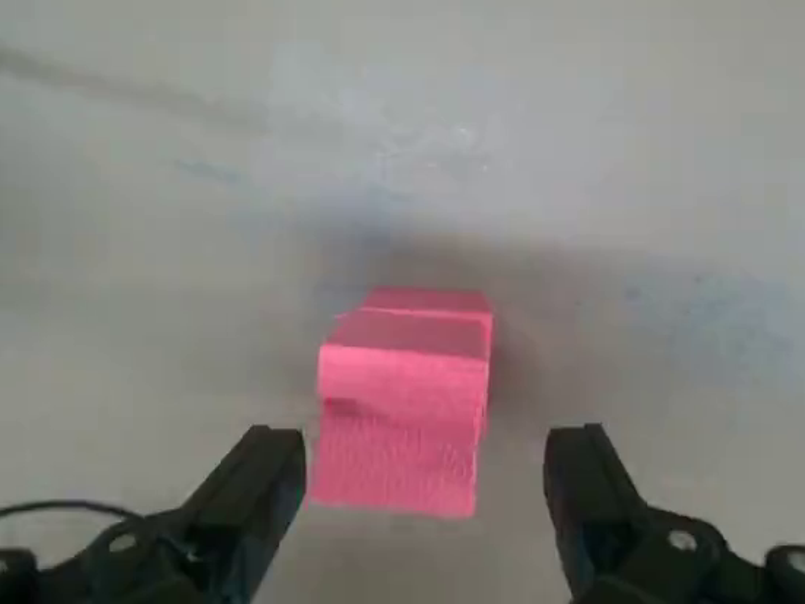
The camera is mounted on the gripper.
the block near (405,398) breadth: 5.9 centimetres
